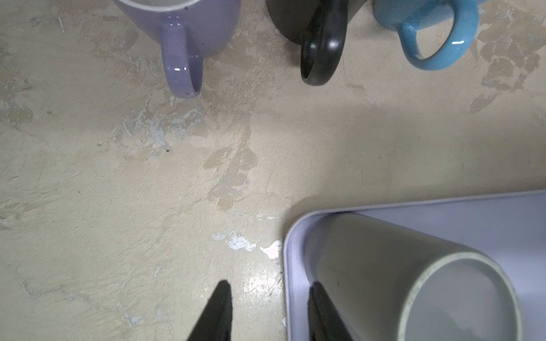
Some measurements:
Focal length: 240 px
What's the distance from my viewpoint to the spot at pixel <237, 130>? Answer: The depth is 21.5 centimetres.
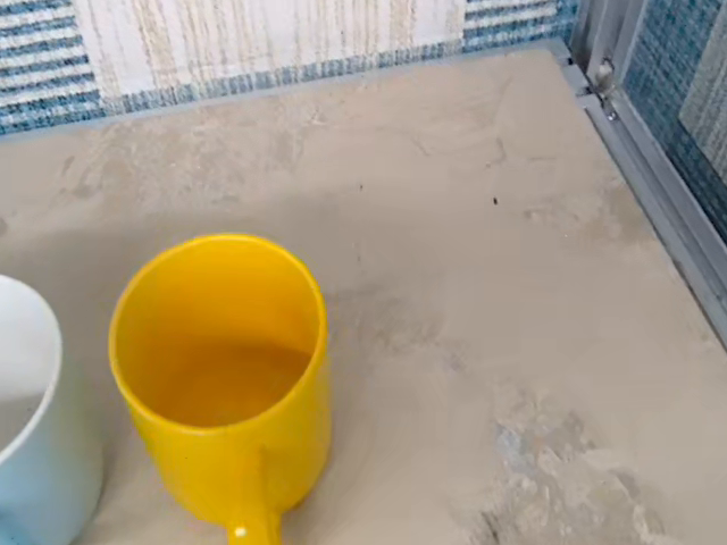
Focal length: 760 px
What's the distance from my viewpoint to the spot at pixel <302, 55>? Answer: The depth is 51.9 centimetres.
